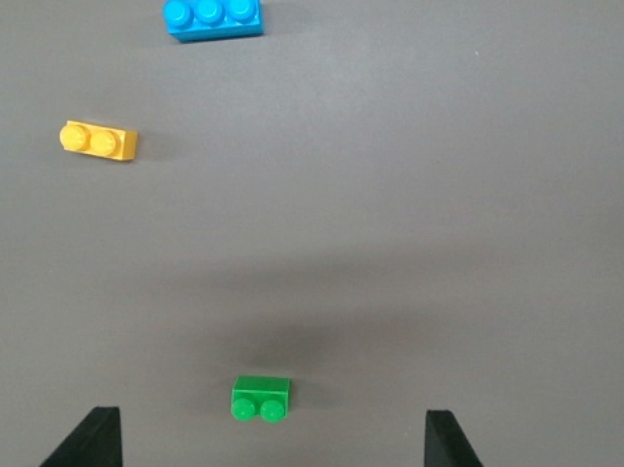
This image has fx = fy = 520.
**Question:** How long is the green two-stud brick located at <260, 400>? Tell me briefly.
**Answer:** 6.3 cm end to end.

**Question:** How far should the jaws open to grab the green two-stud brick located at <260, 400>? Tell me briefly.
**Answer:** Close to 4.5 cm.

**Question:** I'd like the distance from the camera to the yellow block located at <101, 141>. Tell me briefly.
**Answer:** About 52.9 cm.

**Question:** The blue three-stud brick located at <214, 13> is how far from the camera? Tell me briefly.
**Answer:** Roughly 49.7 cm from the viewpoint.

